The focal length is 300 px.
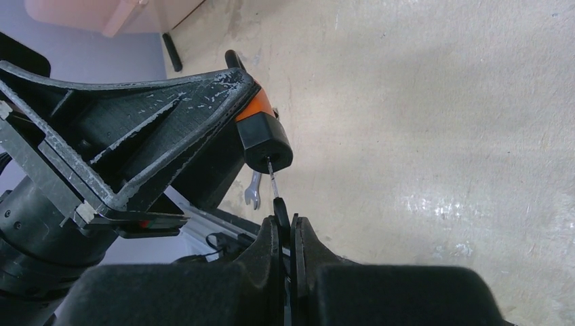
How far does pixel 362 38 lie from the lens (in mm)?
277

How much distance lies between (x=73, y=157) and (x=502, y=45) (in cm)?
26.2

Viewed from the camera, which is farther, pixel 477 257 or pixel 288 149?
pixel 477 257

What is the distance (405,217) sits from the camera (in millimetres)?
282

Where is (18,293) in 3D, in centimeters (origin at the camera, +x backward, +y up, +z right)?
(-14.5, -6.2, -13.6)

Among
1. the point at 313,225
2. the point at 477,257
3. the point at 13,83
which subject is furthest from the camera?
the point at 313,225

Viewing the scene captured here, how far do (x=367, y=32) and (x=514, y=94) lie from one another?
0.435ft

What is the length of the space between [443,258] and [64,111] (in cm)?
29.5

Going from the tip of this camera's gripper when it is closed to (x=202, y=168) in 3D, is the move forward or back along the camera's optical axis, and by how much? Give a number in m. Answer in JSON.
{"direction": "forward", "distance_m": 0.036}

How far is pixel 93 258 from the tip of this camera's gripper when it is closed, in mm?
114

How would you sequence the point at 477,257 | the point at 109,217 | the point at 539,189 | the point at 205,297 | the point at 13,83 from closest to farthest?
1. the point at 205,297
2. the point at 109,217
3. the point at 13,83
4. the point at 539,189
5. the point at 477,257

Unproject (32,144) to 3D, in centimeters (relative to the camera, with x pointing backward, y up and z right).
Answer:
(-13.9, 1.1, -12.4)

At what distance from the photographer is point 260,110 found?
0.143m

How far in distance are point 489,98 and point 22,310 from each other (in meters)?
0.314

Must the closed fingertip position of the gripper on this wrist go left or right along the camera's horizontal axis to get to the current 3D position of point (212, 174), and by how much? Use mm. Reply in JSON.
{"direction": "left", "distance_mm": 48}

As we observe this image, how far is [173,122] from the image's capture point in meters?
0.139

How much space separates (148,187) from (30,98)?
75mm

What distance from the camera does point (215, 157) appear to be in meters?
0.184

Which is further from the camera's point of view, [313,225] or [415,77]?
[313,225]

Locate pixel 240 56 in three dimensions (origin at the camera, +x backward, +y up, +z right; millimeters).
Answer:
(-422, 159, -76)

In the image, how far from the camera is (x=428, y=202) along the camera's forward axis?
26.2 cm

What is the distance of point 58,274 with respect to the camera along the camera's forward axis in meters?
0.150

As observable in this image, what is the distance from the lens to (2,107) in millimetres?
145

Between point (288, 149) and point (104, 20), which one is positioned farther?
point (104, 20)

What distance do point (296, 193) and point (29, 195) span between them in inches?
11.22

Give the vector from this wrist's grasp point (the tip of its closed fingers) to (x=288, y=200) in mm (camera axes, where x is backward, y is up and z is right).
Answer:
(-261, -20, -4)

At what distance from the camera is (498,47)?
0.203 metres
